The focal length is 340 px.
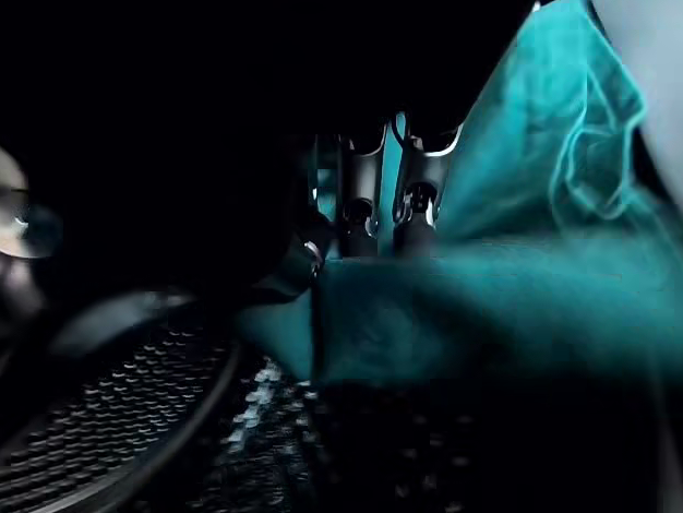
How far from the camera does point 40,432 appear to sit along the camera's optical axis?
15.5 cm

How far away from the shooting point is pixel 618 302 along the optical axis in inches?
3.91

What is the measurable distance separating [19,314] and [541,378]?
0.157 m

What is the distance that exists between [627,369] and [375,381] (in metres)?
0.062

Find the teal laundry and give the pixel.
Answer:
[540, 245]

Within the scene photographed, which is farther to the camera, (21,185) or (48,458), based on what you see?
(48,458)

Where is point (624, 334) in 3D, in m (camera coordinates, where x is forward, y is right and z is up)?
(0.092, 0.074, -0.020)

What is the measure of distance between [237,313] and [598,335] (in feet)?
0.304

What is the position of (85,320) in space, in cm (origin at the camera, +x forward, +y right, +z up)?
(11.2, -8.6, -2.1)

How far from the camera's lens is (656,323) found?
0.309ft

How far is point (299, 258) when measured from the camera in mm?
103

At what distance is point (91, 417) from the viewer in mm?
111

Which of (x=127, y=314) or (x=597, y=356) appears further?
(x=597, y=356)

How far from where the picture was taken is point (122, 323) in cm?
6.4

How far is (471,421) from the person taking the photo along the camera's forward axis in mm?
87

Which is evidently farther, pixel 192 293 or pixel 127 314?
pixel 192 293

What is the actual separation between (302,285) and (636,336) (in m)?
0.091

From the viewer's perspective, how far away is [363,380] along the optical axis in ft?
0.271
